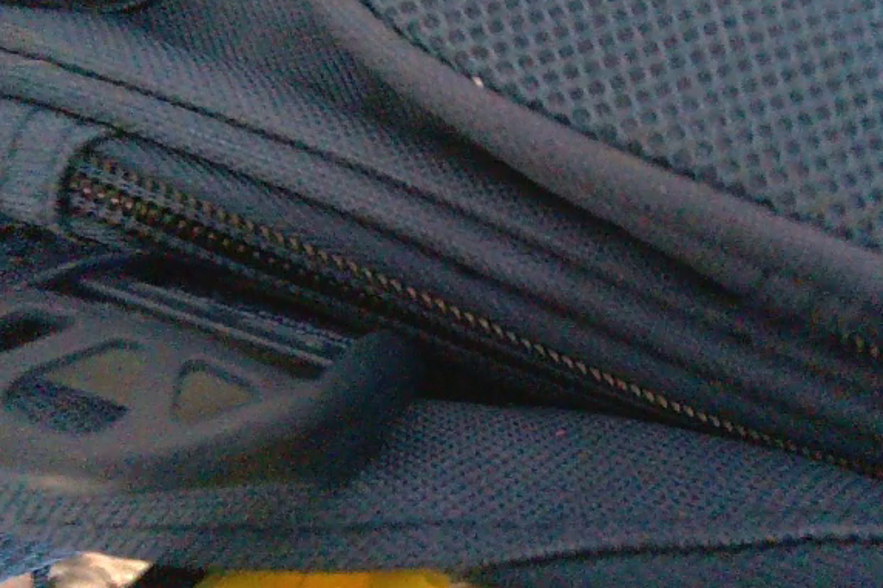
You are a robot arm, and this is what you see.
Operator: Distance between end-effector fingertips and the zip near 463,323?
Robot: 0.031 m
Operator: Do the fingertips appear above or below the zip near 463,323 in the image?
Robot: below
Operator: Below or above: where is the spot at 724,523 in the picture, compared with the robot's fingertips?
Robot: below
